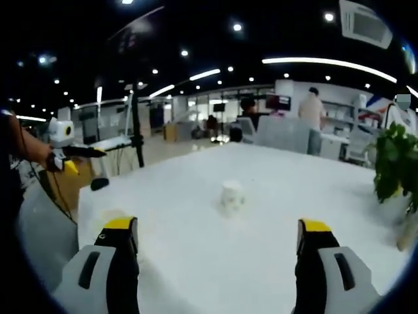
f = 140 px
Which sits further from the lens, point (168, 97) or point (260, 130)?
Answer:
point (168, 97)
Which sits further from the lens, point (224, 144) or point (219, 86)?
Answer:
point (219, 86)
Which sits further from the lens, point (179, 117) or point (315, 142)?
Answer:
point (179, 117)
Please report the distance between the lens and point (210, 186). Report lengths in cm.
Answer:
48
How far is point (210, 186) away from point (219, 86) in cm?
Answer:
630
